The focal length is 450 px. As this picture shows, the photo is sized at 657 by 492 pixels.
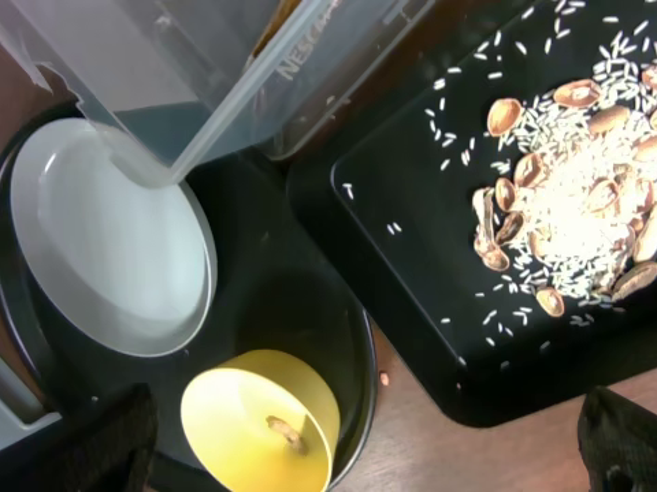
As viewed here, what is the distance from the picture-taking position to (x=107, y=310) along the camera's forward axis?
15.40 inches

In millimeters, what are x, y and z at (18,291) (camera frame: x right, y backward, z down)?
(-283, -430, 42)

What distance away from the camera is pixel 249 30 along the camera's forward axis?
267 millimetres

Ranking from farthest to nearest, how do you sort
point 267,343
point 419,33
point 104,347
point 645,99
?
point 104,347
point 267,343
point 419,33
point 645,99

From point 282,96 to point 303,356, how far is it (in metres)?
0.19

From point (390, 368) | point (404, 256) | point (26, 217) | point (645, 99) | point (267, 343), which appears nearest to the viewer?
point (645, 99)

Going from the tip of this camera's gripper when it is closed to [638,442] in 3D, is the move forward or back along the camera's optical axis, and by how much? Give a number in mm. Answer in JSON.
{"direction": "back", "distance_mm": 24}

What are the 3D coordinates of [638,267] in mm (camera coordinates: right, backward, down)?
(165, -222, 11)

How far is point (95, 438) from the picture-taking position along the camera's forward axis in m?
0.08

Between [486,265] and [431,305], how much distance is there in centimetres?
4.5

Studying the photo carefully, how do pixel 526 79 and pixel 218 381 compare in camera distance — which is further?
pixel 218 381

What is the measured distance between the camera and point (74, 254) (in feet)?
1.26

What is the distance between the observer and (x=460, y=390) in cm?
27.1

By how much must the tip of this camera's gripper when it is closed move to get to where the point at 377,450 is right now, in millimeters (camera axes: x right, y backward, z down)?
(30, -246, 124)

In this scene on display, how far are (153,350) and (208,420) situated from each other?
0.237ft

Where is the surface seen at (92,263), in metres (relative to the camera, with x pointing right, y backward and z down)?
(-0.194, -0.384, 0.014)

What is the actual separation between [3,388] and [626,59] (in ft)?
1.96

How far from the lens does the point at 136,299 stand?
0.38m

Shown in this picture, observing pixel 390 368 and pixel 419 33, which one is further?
pixel 390 368

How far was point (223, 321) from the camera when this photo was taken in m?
0.35

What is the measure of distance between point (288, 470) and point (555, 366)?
0.22 metres

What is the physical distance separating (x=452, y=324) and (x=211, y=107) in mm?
201

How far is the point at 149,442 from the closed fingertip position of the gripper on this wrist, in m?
0.05

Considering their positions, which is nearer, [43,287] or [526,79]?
[526,79]

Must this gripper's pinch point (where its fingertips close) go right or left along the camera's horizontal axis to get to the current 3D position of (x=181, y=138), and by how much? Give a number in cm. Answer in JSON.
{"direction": "left", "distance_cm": 8.1}

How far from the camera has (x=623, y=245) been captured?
8.72 inches

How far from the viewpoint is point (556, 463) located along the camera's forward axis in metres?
0.28
